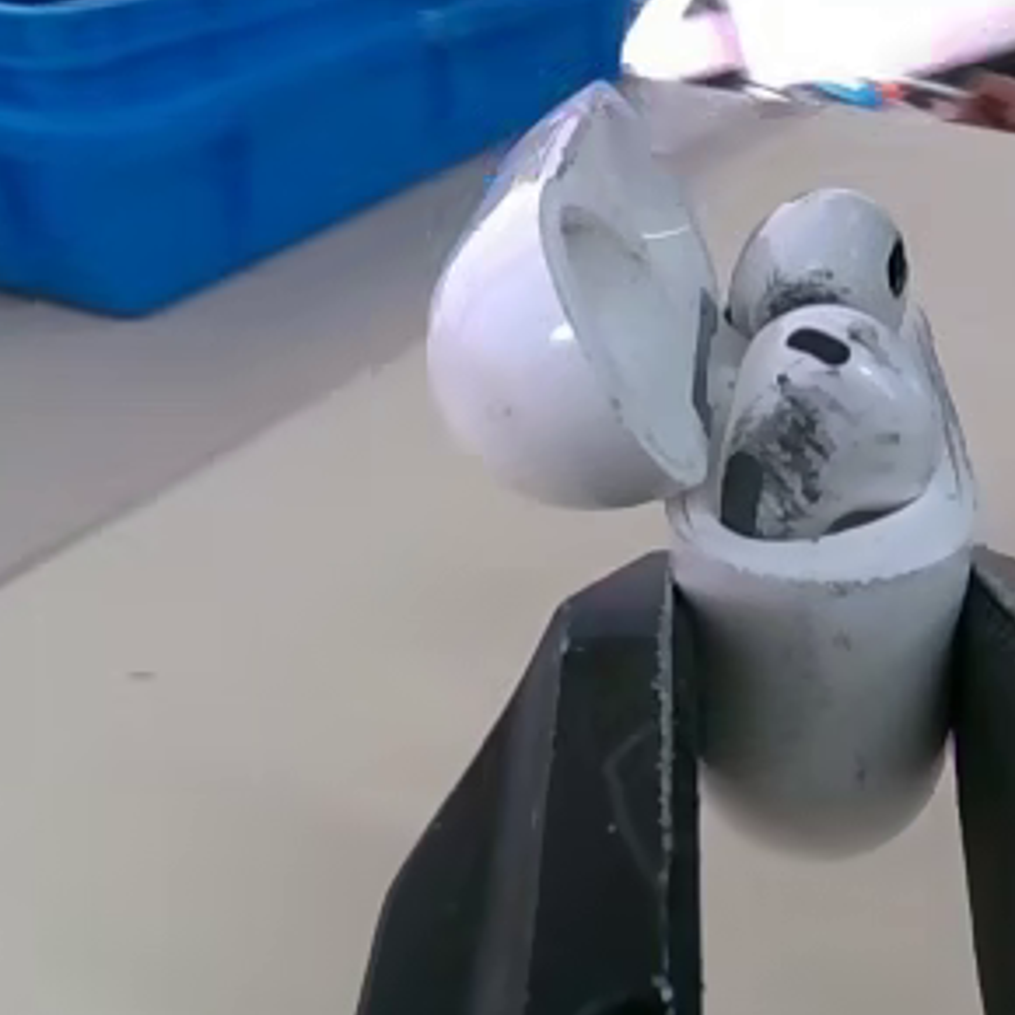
Q1. If a pointer moved straight across the picture from left to right, would it pass the lid before the earbud seen at [834, 414]?
A1. yes

Q2. If the lid and the earbud seen at [834, 414] exchange spots in this image, where does the lid sit relative to the earbud seen at [834, 414], right or left?
A2. right

